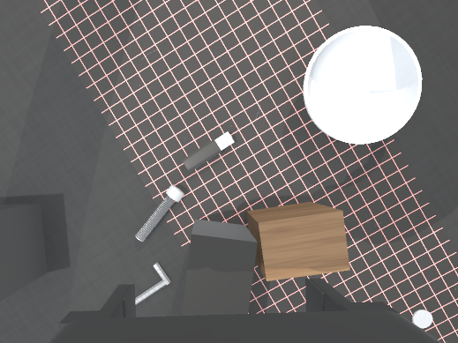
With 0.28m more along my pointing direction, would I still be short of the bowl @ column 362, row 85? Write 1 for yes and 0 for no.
0

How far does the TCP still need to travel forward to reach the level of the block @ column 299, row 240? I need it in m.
0.069m

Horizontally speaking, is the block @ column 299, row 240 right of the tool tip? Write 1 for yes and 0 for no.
1

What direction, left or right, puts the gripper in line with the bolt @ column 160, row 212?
Left

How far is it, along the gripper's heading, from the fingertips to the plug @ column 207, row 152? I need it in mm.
128mm

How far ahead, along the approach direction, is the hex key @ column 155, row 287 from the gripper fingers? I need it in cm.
13.8cm

